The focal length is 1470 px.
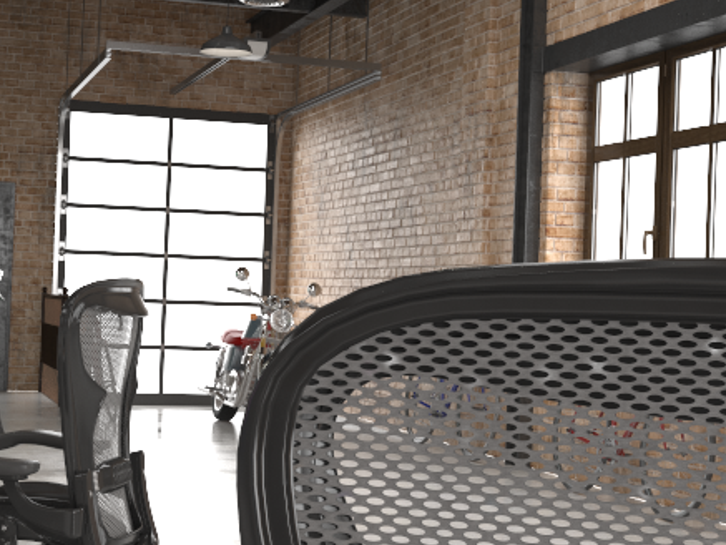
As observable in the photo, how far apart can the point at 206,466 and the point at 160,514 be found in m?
2.01

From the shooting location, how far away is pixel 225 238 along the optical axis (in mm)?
15397

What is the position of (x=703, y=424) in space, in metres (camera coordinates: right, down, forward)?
(0.18, 0.08, 0.77)

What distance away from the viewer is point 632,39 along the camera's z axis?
8.45m

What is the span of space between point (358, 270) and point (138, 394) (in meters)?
3.24

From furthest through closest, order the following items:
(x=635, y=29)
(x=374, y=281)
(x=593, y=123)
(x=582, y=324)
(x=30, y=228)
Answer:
(x=30, y=228)
(x=374, y=281)
(x=593, y=123)
(x=635, y=29)
(x=582, y=324)

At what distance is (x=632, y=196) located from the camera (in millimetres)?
8967

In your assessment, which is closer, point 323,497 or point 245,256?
point 323,497

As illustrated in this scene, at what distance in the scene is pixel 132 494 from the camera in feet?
11.7

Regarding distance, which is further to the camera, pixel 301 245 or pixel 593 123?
pixel 301 245

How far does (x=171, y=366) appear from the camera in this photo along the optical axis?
15215mm

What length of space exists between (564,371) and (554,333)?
0.02m

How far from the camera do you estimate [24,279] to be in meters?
14.7

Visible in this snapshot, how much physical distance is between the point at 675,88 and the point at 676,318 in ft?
26.2

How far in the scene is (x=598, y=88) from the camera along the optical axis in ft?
31.0

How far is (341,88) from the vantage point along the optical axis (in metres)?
13.3

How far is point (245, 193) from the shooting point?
1547 centimetres

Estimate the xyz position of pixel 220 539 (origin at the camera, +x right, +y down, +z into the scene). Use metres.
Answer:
(-0.62, 1.15, 6.31)

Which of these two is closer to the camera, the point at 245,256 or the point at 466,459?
the point at 466,459

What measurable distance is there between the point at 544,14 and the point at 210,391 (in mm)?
4843

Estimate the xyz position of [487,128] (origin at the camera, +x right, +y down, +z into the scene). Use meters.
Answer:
(0.87, -1.01, 10.35)

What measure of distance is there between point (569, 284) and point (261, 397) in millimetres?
178

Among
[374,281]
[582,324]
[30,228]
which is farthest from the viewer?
[30,228]
